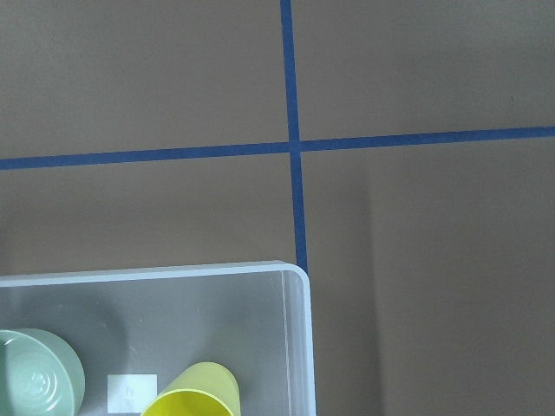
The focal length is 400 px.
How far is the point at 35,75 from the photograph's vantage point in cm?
36.8

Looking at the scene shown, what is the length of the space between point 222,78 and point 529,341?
14.60 inches

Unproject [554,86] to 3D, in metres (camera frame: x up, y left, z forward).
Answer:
(0.115, -0.257, 0.372)

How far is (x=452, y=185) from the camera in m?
0.370

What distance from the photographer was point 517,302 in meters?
0.369

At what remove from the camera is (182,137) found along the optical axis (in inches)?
14.53

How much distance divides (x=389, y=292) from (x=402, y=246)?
0.044m

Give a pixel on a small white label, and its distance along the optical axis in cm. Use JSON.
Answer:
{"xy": [133, 392], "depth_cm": 36.4}

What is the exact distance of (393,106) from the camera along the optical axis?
37.1 centimetres

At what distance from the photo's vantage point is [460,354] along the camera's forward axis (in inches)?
14.47

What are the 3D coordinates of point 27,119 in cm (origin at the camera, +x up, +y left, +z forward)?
(8.4, 22.9, 36.8)

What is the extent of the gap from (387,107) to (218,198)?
17.5 cm

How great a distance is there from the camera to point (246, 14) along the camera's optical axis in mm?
371

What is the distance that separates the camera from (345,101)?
37.1 cm

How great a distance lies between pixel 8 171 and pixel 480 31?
453 millimetres
